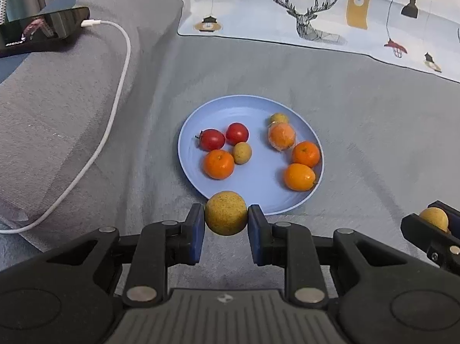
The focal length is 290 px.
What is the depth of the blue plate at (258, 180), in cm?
39.0
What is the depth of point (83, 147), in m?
0.23
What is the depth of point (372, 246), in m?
0.08
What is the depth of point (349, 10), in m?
0.65
